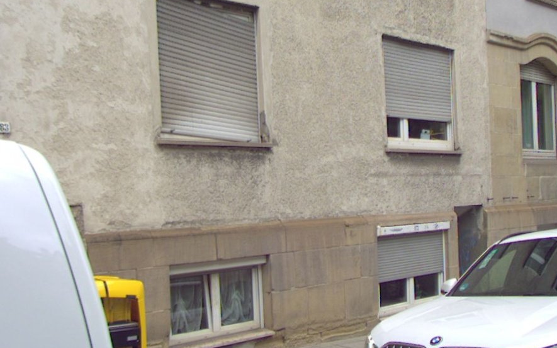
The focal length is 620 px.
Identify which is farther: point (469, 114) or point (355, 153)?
point (469, 114)

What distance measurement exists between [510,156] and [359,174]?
13.6 feet

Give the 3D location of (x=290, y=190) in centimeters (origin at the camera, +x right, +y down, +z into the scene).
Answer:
(18, 21, 813)

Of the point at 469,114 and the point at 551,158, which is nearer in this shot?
the point at 469,114

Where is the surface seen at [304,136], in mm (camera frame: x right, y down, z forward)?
(362, -476, 8375)

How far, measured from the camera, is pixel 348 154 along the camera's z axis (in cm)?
887

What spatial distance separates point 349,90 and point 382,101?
2.47ft

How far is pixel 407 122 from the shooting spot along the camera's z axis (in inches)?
391

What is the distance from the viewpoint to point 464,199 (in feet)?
34.8

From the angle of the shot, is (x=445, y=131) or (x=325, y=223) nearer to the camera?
(x=325, y=223)

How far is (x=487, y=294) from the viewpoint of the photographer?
461cm

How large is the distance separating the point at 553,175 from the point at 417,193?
4503 mm

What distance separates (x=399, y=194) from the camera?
9559 millimetres

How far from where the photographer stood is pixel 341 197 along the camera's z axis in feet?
28.7

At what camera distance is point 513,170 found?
1176 cm

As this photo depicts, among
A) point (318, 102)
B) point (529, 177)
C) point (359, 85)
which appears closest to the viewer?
point (318, 102)

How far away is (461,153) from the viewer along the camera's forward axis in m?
10.6

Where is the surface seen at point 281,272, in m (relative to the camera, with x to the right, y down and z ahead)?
(0.05, 1.19, 7.80)

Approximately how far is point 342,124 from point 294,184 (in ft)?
3.97

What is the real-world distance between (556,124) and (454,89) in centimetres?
408

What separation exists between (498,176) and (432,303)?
7238 millimetres

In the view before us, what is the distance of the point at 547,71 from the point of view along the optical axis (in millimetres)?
13320

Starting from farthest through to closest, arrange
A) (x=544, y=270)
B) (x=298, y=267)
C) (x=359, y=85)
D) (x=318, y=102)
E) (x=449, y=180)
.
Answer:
(x=449, y=180) → (x=359, y=85) → (x=318, y=102) → (x=298, y=267) → (x=544, y=270)
